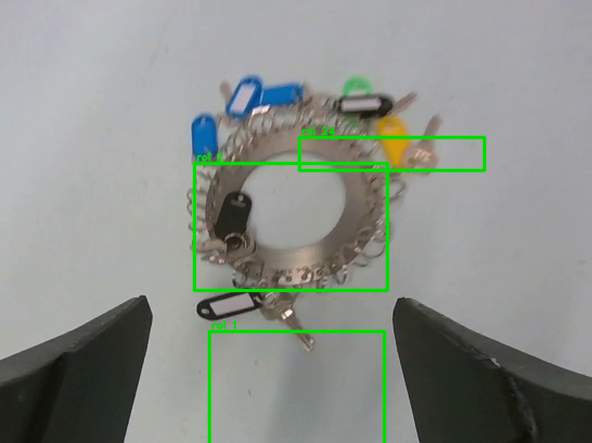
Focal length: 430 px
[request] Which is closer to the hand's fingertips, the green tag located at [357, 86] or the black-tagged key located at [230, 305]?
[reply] black-tagged key
